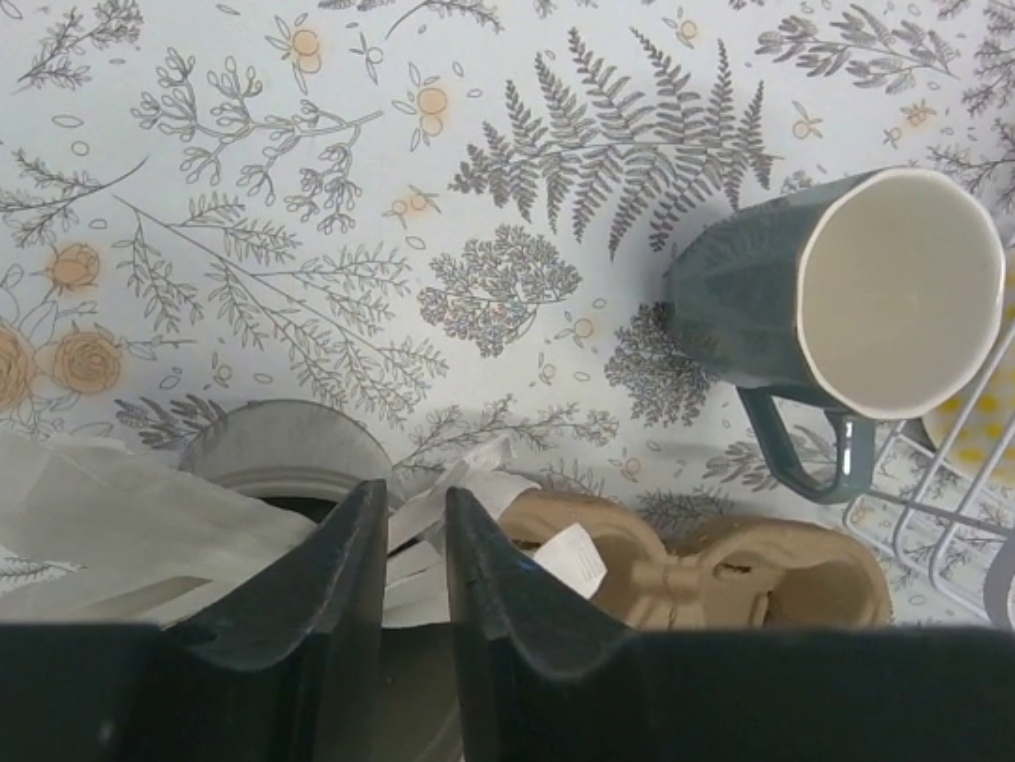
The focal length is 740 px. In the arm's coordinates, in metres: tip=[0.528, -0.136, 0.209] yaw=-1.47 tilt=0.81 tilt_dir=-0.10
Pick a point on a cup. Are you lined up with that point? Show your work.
Cup: at (845, 295)
Spot straight below the gripper: (336, 420)
Offset right in the picture ≈ 0.173 m
Offset up in the picture ≈ 0.051 m
Picture right, in the arm's axes = (cos(yaw), sin(yaw)) = (cos(-1.47), sin(-1.47)) = (0.101, -0.995)
Picture up, in the arm's axes = (-sin(yaw), cos(yaw)) = (0.995, 0.101)
Move = offset right × picture right + offset up × picture up = 0.173 × (0.101, -0.995) + 0.051 × (0.995, 0.101) = (0.068, -0.167) m
New position = tip + move = (0.528, -0.136) + (0.068, -0.167) = (0.596, -0.303) m
Distance to move = √(0.068² + (-0.167)²) = 0.180 m
Lined up (within 0.02 m)? 0.180 ≥ 0.02, so no
